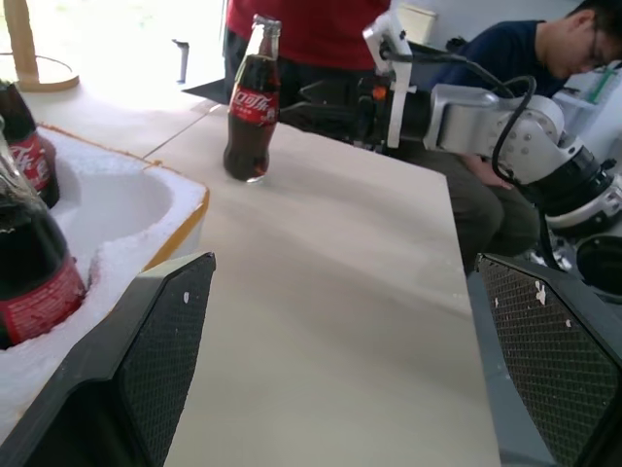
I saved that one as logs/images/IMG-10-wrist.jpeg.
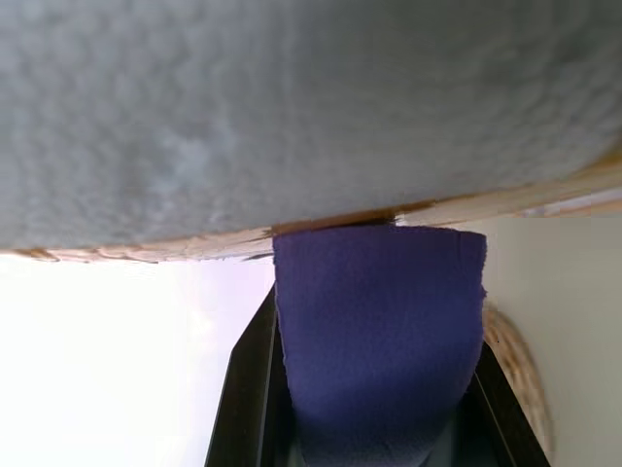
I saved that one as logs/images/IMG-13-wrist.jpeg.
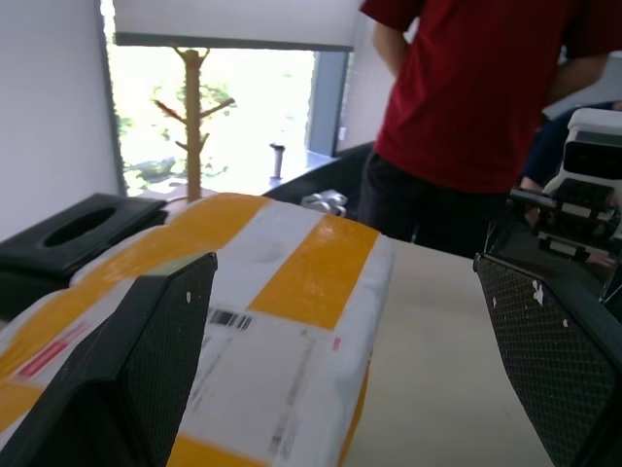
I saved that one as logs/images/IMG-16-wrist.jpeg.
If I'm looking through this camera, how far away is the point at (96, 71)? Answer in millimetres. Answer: Roughly 886 millimetres.
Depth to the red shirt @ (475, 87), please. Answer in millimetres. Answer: Roughly 865 millimetres.
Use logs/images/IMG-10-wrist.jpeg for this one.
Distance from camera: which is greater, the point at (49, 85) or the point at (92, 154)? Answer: The point at (49, 85).
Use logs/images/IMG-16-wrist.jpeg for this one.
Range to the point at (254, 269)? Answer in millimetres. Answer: Roughly 241 millimetres.
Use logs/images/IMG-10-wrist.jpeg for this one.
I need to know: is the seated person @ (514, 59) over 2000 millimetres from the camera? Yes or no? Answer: No.
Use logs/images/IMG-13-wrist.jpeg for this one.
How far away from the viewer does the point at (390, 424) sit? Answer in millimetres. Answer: Roughly 64 millimetres.
